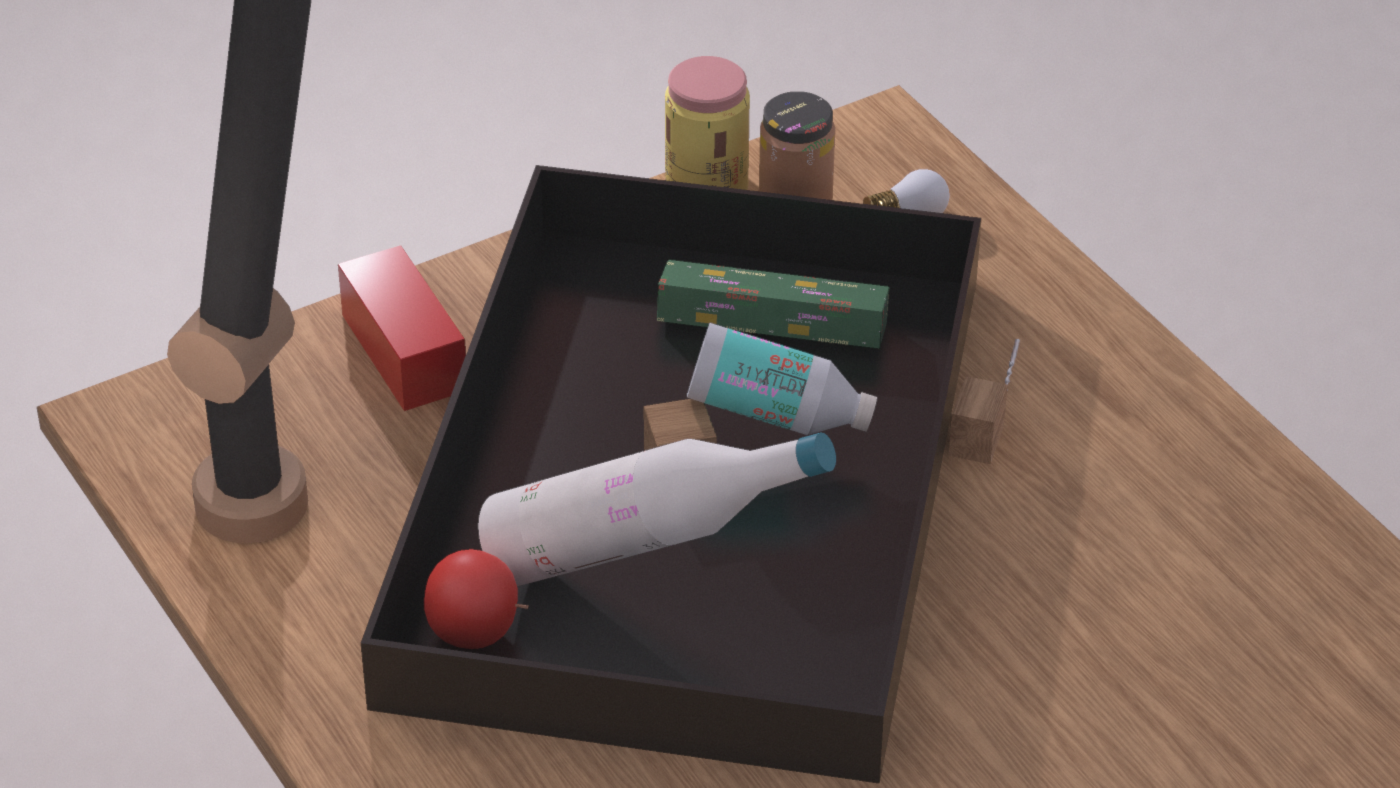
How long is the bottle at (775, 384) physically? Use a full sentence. From one end to the other, the bottle at (775, 384) is roughly 15 cm.
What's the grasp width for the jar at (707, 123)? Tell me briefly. The jar at (707, 123) measures 8 cm across.
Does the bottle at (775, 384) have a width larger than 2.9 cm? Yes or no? Yes.
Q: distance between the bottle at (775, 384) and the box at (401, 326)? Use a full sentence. A straight line from the bottle at (775, 384) to the box at (401, 326) would be 33 cm long.
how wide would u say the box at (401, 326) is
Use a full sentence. A gripper closing on the box at (401, 326) needs an opening of about 8 cm.
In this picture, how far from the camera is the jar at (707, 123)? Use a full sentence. In camera coordinates, the jar at (707, 123) has a depth of 290 cm.
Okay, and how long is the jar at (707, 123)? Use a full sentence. A ruler laid along the jar at (707, 123) would read about 12 cm.
